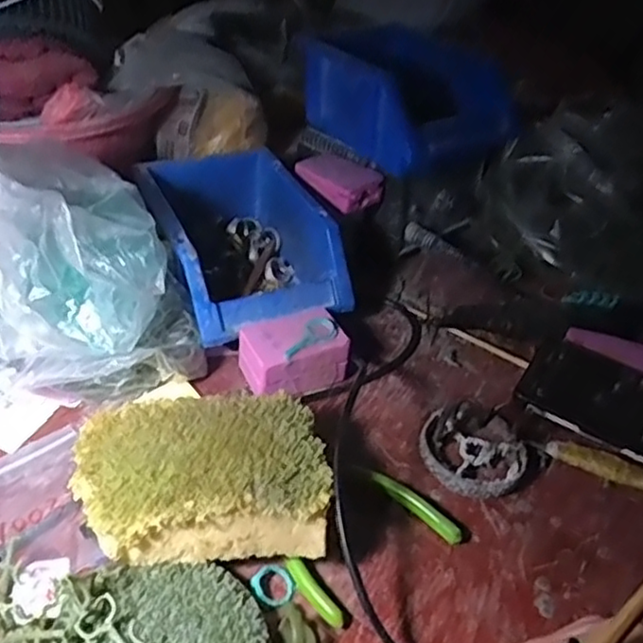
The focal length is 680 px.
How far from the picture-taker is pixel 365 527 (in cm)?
40.0

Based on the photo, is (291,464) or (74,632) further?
(291,464)

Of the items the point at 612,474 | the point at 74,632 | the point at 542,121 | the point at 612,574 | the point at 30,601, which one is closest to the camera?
the point at 74,632

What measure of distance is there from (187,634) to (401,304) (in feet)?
1.091

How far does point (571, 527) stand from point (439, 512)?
0.085 m

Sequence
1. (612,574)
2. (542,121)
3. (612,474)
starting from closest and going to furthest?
(612,574)
(612,474)
(542,121)

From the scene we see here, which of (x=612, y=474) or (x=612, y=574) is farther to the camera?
(x=612, y=474)

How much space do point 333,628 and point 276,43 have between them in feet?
1.883

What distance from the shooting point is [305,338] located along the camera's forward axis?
0.466 meters

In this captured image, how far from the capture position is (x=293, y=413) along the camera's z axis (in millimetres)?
399

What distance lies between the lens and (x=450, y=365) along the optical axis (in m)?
0.522

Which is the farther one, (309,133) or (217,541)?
(309,133)

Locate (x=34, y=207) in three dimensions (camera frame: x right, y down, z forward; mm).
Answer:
(-161, -64, 380)

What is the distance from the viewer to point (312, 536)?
1.153ft

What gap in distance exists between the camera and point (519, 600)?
376 millimetres

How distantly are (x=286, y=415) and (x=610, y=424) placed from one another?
21.8 centimetres

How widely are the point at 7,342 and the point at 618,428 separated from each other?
0.395 metres

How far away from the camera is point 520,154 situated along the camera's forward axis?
61.1 centimetres

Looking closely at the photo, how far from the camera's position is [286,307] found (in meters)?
0.497

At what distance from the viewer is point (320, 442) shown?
15.02 inches

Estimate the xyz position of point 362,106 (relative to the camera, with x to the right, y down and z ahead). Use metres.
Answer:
(0.035, -0.181, 0.569)

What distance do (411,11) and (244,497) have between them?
0.678m

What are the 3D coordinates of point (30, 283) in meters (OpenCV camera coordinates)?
(-0.171, -0.023, 0.399)
